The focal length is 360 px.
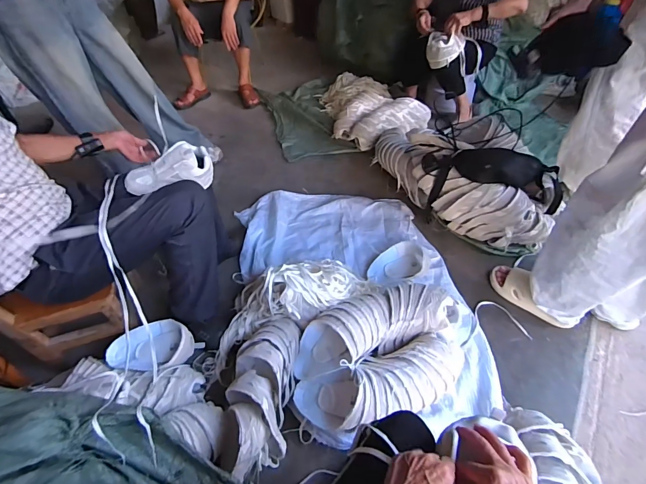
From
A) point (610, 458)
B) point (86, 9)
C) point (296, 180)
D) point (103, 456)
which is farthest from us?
point (296, 180)

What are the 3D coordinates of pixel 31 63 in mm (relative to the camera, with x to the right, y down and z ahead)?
(-1065, -653, 1319)

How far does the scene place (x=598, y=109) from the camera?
3.934ft

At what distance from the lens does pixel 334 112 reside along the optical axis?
2189 mm

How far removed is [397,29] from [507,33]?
70.1 cm

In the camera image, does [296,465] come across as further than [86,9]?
No

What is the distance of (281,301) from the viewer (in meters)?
1.06

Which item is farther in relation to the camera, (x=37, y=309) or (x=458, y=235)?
(x=458, y=235)

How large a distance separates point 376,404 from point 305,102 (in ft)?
6.64

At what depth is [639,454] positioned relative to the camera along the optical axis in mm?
907

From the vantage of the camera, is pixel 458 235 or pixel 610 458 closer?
pixel 610 458

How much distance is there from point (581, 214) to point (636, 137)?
0.22 m

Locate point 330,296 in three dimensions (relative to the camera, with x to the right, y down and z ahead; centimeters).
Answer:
(2.3, 16.5, 108.6)

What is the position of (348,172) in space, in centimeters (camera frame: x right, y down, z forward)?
(13.0, -35.4, 184.3)

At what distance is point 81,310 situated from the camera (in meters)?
1.06

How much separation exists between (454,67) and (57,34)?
1.72 m

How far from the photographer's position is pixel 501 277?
1253mm

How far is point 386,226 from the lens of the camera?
1.52 m

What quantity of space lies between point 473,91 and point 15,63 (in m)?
2.16

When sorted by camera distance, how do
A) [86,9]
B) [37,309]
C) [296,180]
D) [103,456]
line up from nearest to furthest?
1. [103,456]
2. [37,309]
3. [86,9]
4. [296,180]

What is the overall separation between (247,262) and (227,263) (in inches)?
3.06

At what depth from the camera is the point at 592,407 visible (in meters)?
0.99

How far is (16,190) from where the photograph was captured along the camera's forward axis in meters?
0.84
